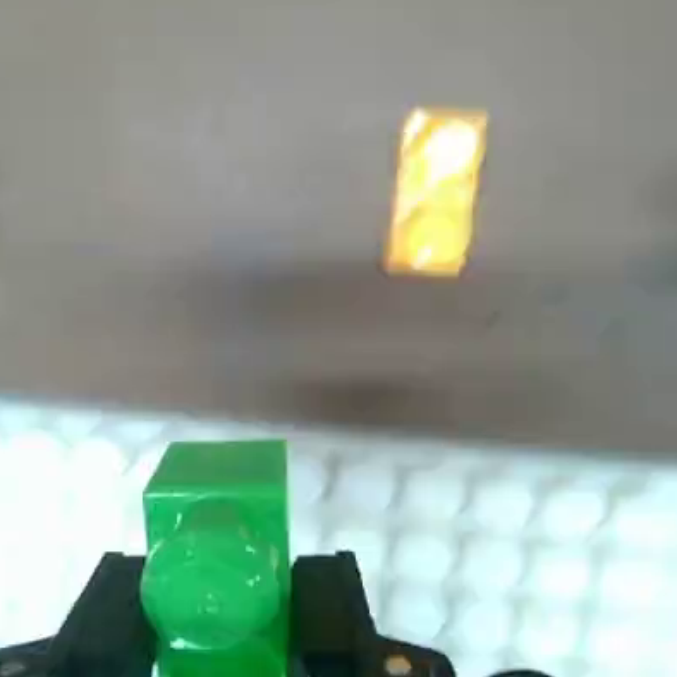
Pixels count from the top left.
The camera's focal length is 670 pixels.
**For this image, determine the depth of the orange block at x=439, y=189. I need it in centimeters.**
It's 26.0 centimeters away.

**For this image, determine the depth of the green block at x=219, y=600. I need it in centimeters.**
It's 11.4 centimeters away.

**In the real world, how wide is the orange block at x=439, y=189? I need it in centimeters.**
3.3 centimeters, roughly.

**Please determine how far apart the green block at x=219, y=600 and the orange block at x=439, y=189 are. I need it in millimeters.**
Somewhere around 198 millimeters.

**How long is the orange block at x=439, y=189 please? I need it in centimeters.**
Around 6.3 centimeters long.

